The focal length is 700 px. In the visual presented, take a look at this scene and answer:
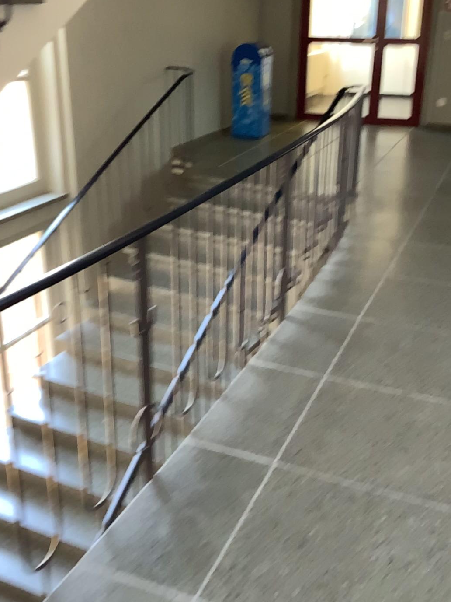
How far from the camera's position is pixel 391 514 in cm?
235

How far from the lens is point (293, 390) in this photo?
3.09 meters

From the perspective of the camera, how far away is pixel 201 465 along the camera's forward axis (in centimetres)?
262

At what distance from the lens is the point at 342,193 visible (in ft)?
16.1

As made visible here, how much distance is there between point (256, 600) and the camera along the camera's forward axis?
2031 millimetres

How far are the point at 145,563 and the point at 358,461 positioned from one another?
88cm

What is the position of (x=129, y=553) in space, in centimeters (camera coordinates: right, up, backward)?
(-29, -77, -220)

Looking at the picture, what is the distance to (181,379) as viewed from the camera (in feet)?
8.58

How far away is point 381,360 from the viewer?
335cm

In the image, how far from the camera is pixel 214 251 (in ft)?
9.27

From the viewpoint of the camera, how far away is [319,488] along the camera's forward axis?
2479mm

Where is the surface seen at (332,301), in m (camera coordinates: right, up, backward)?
(0.62, 0.00, -4.04)

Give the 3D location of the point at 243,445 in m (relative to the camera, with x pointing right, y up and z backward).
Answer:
(0.07, -0.55, -2.70)

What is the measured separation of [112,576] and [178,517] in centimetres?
31
